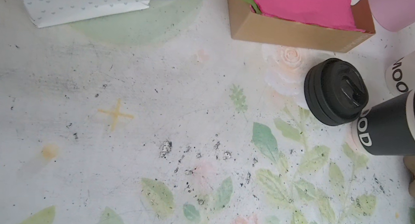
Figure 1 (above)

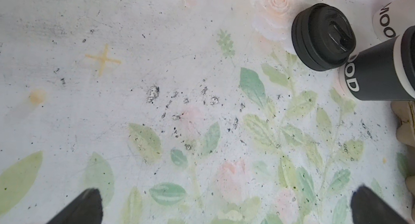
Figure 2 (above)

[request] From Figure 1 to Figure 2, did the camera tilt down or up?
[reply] down
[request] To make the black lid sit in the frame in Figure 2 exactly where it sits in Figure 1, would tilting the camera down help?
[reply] no
